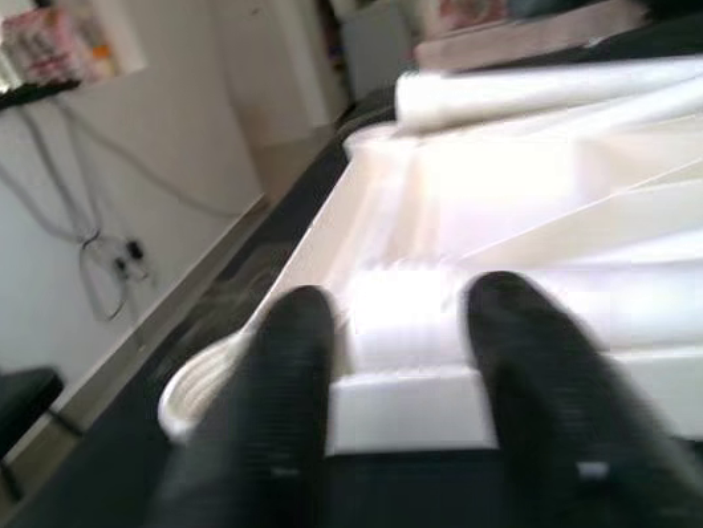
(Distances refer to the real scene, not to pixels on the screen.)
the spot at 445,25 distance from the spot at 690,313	128 cm
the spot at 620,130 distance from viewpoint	33 cm
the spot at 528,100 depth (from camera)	39 cm
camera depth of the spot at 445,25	127 cm
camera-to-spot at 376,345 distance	15 cm
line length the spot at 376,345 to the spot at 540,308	6 cm
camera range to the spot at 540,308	9 cm
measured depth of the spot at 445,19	127 cm
